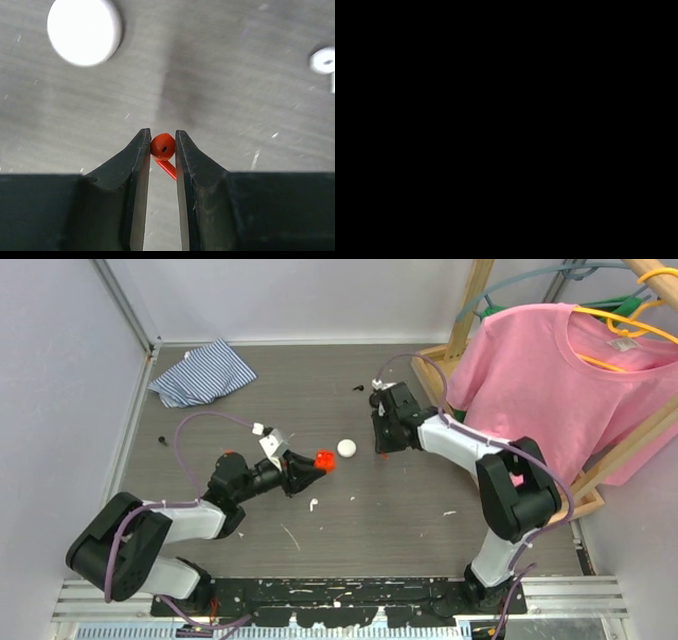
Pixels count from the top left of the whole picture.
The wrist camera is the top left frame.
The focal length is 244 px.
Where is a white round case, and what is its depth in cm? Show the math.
Pixel: (84, 27)
Edges: (57, 53), (110, 1)
Size in pixels = √((110 - 57)² + (53 - 1)²) = 74 px
Real size ≈ 5.3 cm
Depth = focal length × real size / size in pixels = 244 × 5.3 / 74 = 17.5 cm
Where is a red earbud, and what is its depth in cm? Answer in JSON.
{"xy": [162, 146], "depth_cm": 14.4}
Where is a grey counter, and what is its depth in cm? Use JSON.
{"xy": [232, 29], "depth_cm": 16.1}
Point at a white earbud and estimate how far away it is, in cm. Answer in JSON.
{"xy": [330, 66], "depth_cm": 15.2}
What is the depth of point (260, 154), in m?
0.187
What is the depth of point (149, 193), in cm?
21.4
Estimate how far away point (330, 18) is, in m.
0.151
